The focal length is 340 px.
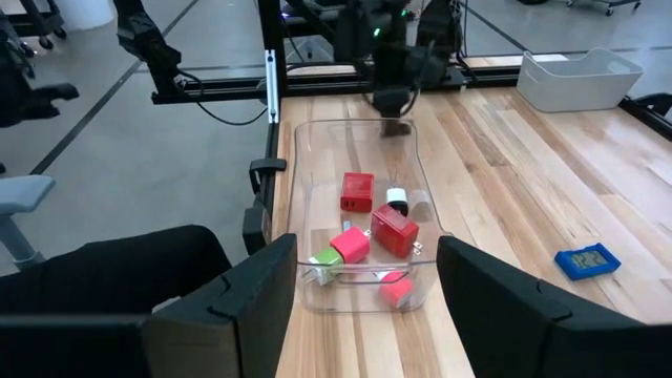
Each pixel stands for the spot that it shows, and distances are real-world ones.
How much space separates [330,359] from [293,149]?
37.8cm

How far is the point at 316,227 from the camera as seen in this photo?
0.481 meters

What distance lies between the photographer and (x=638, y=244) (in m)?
0.450

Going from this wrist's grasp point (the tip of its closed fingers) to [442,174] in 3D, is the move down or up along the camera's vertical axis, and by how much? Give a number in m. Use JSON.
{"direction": "up", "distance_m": 0.047}

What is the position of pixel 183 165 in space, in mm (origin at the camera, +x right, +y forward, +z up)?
(-905, 2007, 157)

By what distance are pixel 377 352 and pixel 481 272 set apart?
1.014 feet

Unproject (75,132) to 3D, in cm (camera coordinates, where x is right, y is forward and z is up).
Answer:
(-177.9, 229.6, 40.3)

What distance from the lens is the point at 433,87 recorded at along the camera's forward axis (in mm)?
778

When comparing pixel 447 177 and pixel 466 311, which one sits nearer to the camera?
pixel 466 311

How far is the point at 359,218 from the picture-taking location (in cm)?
49.1

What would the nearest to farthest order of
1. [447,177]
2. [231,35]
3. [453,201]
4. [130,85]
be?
[453,201] < [447,177] < [130,85] < [231,35]

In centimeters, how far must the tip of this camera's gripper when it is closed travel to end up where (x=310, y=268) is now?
22.8

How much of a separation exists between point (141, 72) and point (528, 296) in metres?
3.585

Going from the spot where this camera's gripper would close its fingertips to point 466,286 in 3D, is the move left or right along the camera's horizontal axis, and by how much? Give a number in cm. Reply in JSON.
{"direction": "right", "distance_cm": 2.3}

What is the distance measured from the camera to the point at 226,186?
73.39 inches

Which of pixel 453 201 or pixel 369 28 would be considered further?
pixel 453 201

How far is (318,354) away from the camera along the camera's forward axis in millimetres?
349

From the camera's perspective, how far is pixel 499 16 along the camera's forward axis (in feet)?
13.622

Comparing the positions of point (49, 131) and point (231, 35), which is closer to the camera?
point (49, 131)

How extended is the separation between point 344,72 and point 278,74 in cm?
17.0

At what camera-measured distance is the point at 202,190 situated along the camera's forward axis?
1.845 meters

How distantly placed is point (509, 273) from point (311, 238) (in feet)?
1.305

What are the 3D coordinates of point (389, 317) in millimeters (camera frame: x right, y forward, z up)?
(59, 380, -140)

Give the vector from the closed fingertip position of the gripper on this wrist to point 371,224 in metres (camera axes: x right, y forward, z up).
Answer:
(0.036, 0.344, -0.024)

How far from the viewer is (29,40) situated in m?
3.473

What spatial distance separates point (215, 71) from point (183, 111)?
0.659m

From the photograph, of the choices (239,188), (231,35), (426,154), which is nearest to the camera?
(426,154)
